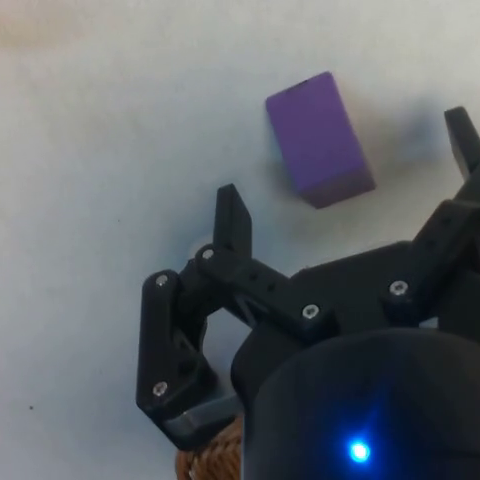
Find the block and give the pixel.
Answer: <320, 138>
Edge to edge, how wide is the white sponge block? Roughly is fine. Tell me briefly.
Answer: I can't tell, because I don't see any white sponge block.
